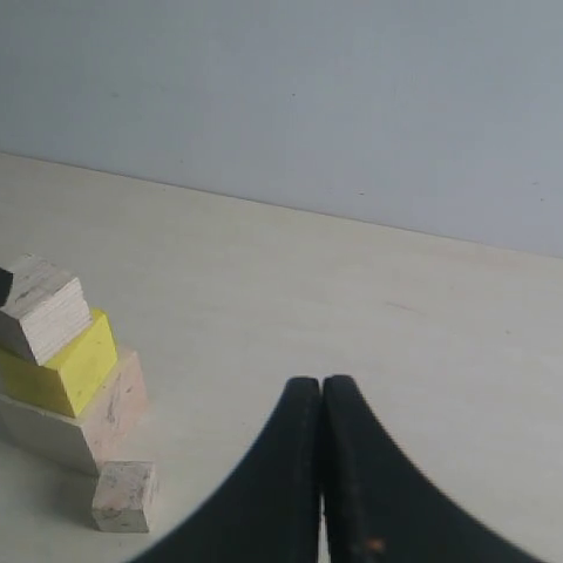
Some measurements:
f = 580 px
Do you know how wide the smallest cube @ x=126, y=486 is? It measures about 4.4 centimetres.
